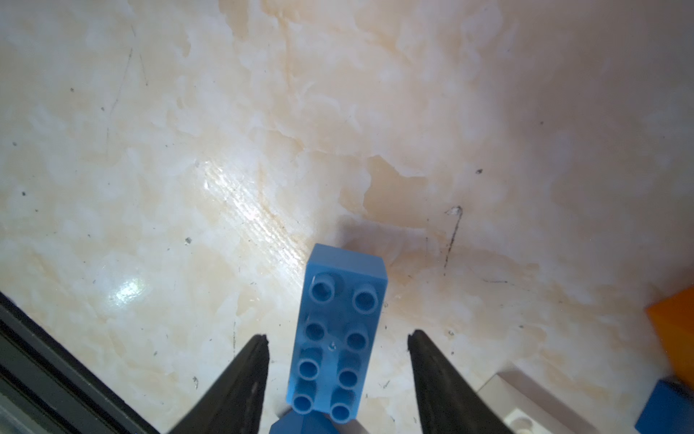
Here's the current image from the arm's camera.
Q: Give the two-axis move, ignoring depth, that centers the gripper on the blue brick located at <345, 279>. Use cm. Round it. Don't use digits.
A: Zero centimetres to the right; three centimetres up.
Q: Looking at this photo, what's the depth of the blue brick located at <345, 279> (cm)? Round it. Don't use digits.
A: Nine centimetres.
